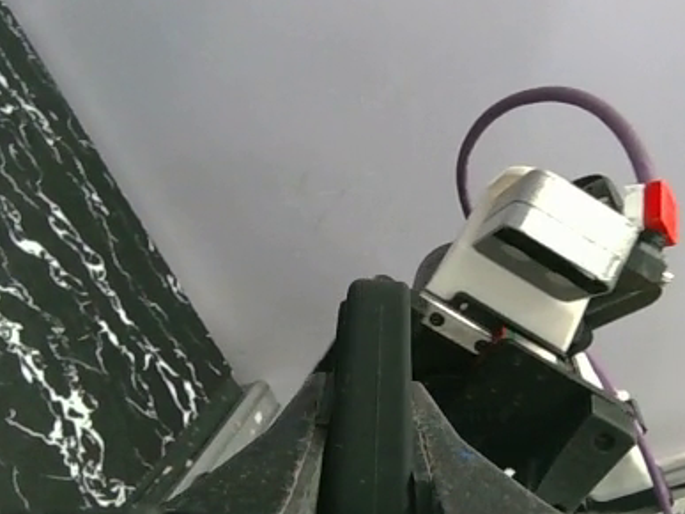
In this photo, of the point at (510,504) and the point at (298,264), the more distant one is the point at (298,264).
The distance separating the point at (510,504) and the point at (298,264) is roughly 74.4 cm.
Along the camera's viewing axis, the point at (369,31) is 71.3 cm out.
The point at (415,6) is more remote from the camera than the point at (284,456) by 59.8 cm.
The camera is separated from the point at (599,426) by 23.5 cm.
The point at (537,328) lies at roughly 24.8 cm from the camera.
